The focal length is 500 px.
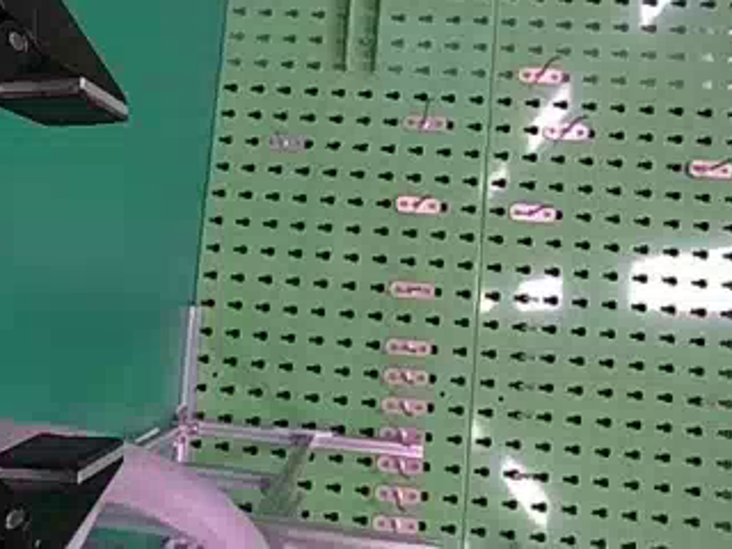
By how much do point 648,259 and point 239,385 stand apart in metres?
0.743

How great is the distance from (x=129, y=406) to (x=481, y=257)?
0.605m

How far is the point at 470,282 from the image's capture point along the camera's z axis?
2.838 ft

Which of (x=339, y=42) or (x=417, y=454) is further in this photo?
(x=339, y=42)

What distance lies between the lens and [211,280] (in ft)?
2.874

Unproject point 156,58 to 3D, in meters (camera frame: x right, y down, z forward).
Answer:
(-0.286, -0.296, 0.666)

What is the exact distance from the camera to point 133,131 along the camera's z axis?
62.5cm

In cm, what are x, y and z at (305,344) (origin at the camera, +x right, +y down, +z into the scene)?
(-10.6, 12.3, 86.3)

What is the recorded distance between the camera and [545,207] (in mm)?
871

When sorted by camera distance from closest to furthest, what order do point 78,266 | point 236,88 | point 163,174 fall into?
point 78,266, point 163,174, point 236,88

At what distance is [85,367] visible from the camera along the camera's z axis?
57.4cm

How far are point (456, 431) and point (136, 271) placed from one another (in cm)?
57.2

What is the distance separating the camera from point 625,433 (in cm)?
84.0

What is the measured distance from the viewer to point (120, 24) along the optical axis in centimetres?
57.7

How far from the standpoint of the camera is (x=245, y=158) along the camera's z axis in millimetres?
892

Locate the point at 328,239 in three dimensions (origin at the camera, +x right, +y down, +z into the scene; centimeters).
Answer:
(-6.7, -6.3, 87.6)

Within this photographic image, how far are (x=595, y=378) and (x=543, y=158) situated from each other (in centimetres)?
39.0

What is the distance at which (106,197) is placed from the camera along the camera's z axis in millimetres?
583

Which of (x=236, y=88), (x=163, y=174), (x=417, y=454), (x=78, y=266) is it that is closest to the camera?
(x=78, y=266)

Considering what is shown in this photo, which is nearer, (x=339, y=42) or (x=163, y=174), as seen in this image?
(x=163, y=174)

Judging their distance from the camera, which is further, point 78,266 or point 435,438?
point 435,438

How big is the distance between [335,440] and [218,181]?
1.645 feet

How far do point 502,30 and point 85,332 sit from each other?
0.838m
